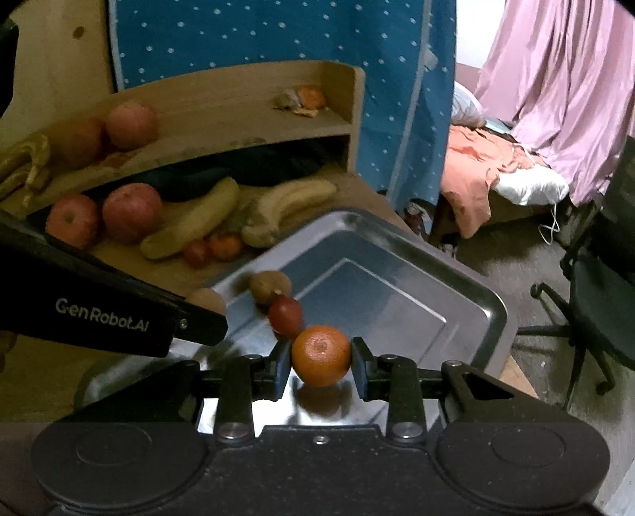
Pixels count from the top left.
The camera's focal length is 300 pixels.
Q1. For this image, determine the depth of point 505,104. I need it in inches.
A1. ~65.0 inches

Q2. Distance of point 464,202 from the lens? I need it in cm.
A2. ~97.8 centimetres

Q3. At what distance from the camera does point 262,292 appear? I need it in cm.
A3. ~20.6 centimetres

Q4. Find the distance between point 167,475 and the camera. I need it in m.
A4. ~0.038 metres

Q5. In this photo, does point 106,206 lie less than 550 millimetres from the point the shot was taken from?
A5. yes

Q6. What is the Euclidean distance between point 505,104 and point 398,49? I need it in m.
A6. ~2.095 metres

